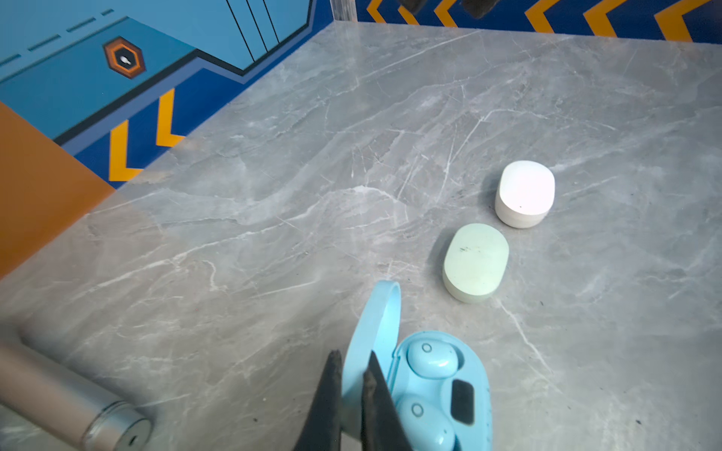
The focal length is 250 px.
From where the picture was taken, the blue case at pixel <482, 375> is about 10.6 cm away.
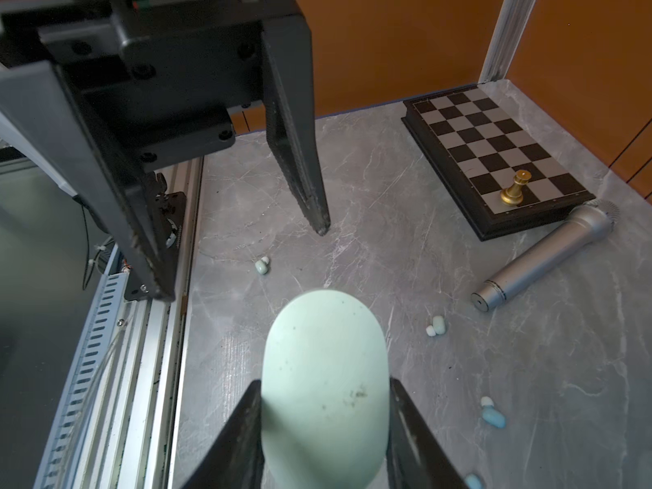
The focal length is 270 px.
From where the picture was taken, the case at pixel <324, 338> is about 8.5 cm away.
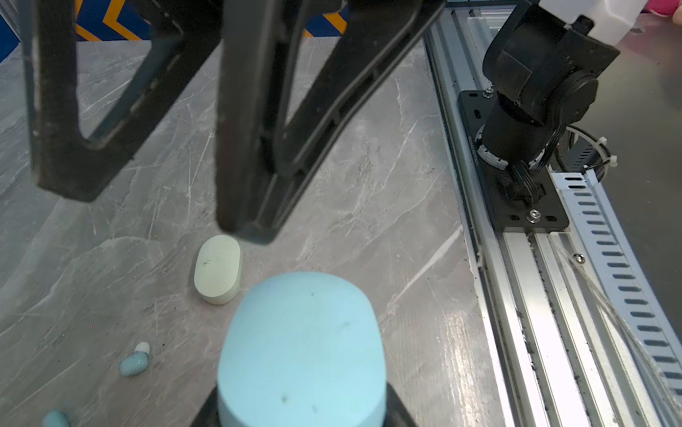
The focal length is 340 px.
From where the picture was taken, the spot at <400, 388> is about 28.1 cm away.
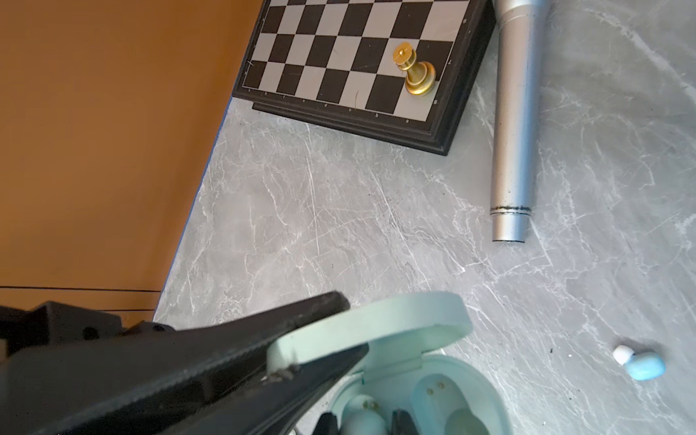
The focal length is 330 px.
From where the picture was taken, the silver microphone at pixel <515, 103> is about 26.9 cm away.
